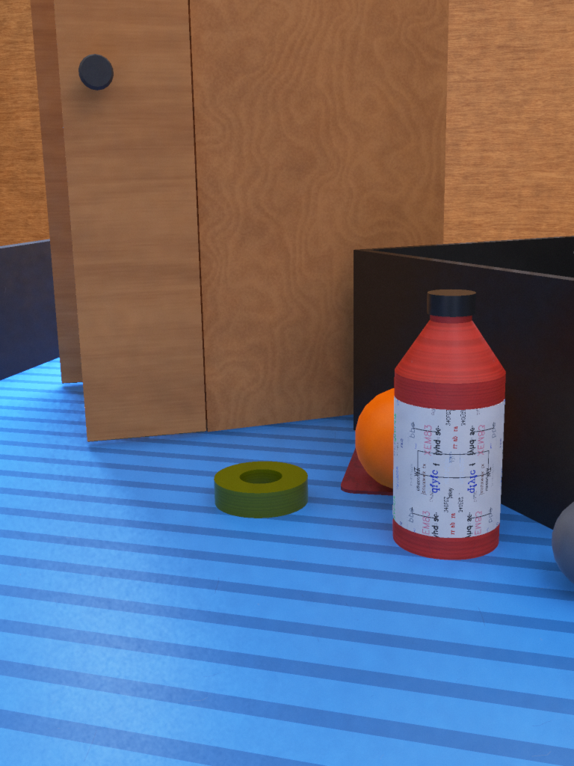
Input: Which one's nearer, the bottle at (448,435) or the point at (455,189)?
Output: bottle at (448,435)
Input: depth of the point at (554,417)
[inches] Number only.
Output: 22.8
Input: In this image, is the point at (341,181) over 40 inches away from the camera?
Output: no
